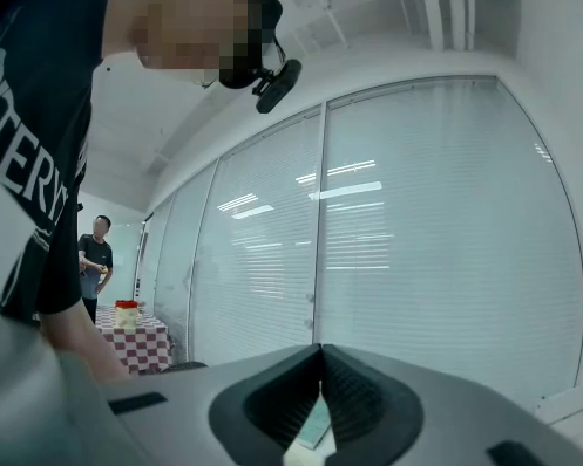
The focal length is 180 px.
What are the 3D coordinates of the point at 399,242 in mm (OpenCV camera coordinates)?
(385, 29, 562)

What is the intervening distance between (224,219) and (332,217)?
79.4 cm

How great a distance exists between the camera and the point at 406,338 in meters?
0.45

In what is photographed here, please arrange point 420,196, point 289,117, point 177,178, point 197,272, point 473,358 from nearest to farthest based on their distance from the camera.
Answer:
point 473,358
point 420,196
point 289,117
point 197,272
point 177,178

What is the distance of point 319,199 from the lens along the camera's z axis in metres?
0.82

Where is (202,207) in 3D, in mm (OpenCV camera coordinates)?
(-762, -223, 1489)

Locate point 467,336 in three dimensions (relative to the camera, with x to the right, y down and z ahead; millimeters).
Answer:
(546, 319, 330)

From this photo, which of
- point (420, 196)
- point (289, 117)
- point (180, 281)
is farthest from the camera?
point (180, 281)

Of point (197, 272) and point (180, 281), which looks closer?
point (197, 272)

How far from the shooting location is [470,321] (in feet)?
1.11

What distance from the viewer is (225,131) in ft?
5.54

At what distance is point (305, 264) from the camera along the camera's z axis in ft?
2.48

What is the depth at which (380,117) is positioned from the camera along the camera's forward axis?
0.77 metres

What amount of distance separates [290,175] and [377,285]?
0.73m

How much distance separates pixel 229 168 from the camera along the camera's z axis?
4.680 feet

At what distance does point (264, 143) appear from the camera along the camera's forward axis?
49.23 inches

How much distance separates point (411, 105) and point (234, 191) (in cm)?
120.1

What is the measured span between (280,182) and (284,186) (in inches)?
2.00

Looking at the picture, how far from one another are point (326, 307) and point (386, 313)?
0.772ft

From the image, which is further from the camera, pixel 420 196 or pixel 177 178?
pixel 177 178

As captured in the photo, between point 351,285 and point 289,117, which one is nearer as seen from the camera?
point 351,285

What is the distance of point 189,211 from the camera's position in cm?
164.2

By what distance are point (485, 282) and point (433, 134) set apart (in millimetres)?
652
